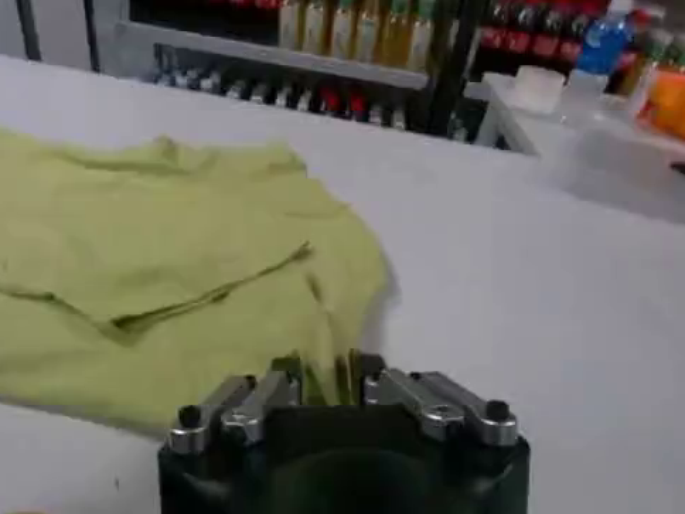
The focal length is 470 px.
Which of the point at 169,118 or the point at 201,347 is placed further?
the point at 169,118

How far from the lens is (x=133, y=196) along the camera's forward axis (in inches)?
15.77

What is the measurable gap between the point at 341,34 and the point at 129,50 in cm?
66.3

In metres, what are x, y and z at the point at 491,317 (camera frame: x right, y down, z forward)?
(0.111, 0.046, 0.357)

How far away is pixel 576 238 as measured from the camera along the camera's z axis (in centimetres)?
49.6

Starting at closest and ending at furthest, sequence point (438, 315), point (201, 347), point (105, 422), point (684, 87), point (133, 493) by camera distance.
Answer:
point (133, 493) → point (105, 422) → point (201, 347) → point (438, 315) → point (684, 87)

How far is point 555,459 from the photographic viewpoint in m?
0.260

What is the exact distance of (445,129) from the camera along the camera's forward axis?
4.283ft

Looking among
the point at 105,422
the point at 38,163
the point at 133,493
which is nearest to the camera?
the point at 133,493

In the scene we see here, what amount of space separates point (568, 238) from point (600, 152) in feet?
1.185

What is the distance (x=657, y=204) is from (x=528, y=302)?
0.357 m

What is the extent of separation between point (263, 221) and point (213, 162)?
115mm

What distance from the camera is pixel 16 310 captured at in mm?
275

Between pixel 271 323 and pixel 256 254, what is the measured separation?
0.076 m

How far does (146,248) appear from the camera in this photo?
347mm

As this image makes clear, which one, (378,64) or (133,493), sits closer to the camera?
(133,493)

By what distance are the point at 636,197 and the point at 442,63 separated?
0.728m

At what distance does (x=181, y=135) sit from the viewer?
21.23 inches

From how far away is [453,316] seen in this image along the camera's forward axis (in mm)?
350

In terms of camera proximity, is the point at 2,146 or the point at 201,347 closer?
the point at 201,347

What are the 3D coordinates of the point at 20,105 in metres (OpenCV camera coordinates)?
(-0.384, -0.180, 0.537)

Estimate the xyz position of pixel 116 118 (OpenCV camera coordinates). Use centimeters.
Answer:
(-27.3, -16.7, 55.2)

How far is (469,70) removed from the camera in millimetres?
1223
